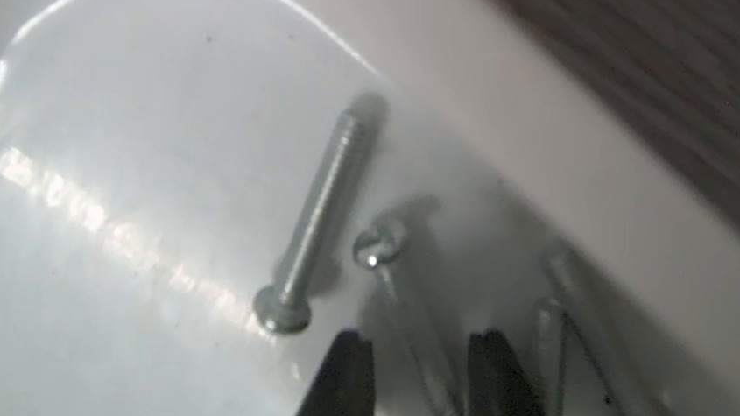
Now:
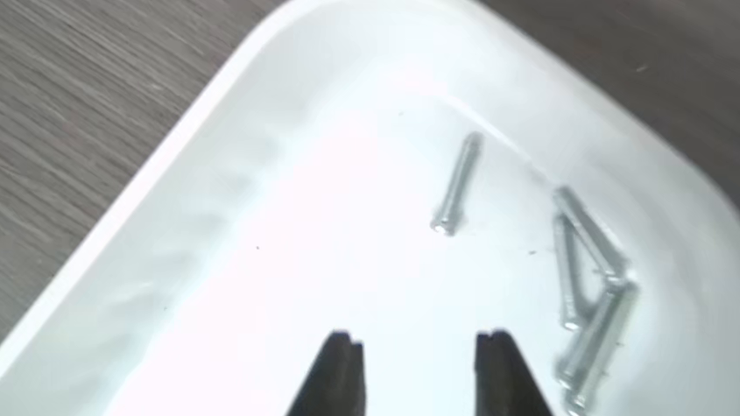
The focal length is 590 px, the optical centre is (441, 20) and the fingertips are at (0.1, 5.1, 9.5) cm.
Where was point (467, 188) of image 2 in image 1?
[342, 225]
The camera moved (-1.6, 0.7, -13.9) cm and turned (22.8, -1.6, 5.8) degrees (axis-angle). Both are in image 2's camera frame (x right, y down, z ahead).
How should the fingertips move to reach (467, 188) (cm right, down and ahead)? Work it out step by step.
Same point in image 1: (342, 225)
Lens distortion: small
Corrected for the turn = (342, 225) rotated by (-22.8, 1.6, -5.8) degrees = (375, 560)
Parallax in y = 560 - 188 = 372 px
Pixels from centre = 560 - 20 = 540 px
Depth = (focal length · move down - pixels from centre · move ahead) / parallax = (590 · 0.7 - 540 · (-13.9)) / 372 = (413 - (-7506)) / 372 = 7919 / 372 = 21.3 cm
Right of the camera ≈ 0.9 cm
Down from the camera ≈ 5.6 cm
Offset = (right, down, depth) - fingertips = (0.9, 5.6, 21.3) - (0.1, 5.1, 9.5) = (0.8, 0.5, 11.8) cm
Would closing now pinch that exact spot? no
